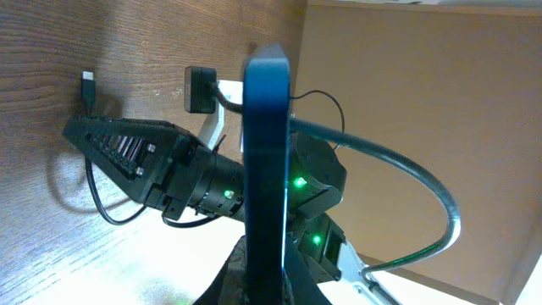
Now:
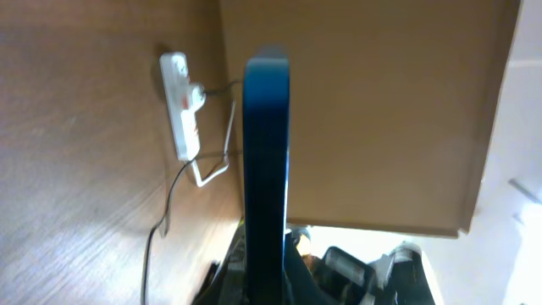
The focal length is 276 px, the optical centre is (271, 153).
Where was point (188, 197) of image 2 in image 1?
hidden
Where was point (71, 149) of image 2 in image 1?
[172, 115]
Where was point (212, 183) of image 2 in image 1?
hidden
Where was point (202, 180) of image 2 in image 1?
hidden
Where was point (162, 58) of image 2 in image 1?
[252, 56]
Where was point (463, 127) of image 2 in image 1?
[530, 192]
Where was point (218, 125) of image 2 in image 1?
hidden
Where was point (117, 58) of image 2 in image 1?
[222, 48]
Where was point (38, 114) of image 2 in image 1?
[160, 79]
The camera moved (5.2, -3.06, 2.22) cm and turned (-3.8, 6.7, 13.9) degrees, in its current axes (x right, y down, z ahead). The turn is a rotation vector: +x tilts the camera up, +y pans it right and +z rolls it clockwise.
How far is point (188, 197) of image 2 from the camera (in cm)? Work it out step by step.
Same point in image 1: hidden, so can't triangulate
Depth by eye ≈ 61.3 cm
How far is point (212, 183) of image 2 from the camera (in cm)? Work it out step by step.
Same point in image 1: hidden, so can't triangulate
Depth by eye ≈ 76.1 cm
